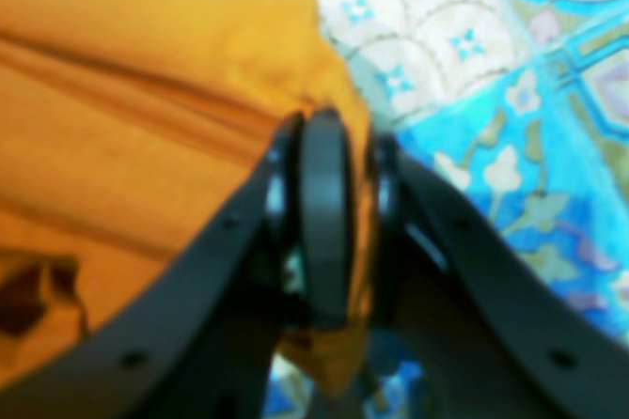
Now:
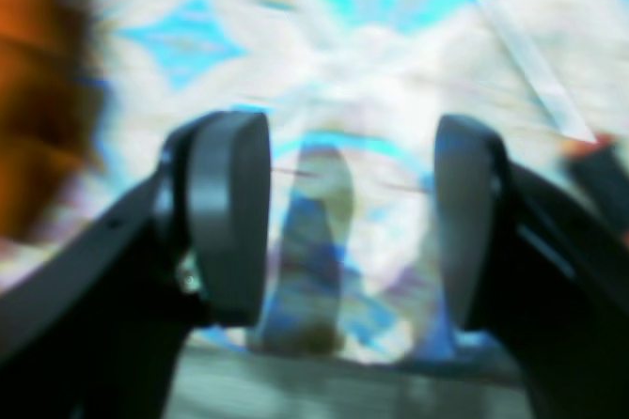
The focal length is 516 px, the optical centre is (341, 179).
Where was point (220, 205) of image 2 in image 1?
moved
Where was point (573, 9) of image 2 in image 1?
out of view
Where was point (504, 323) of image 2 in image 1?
on the gripper
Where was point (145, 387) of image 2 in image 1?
on the gripper
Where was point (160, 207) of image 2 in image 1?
on the gripper
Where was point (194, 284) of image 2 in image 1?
on the gripper
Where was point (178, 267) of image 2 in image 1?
on the gripper
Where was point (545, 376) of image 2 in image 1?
on the gripper
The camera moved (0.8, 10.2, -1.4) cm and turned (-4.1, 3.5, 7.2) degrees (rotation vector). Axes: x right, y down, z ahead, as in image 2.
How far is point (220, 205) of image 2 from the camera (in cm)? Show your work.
Match in image 1: it moved, so can't triangulate
Depth by eye ~ 8.1 cm
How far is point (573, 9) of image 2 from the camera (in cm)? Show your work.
Match in image 1: out of view, so can't triangulate
Depth by eye ~ 18.3 cm
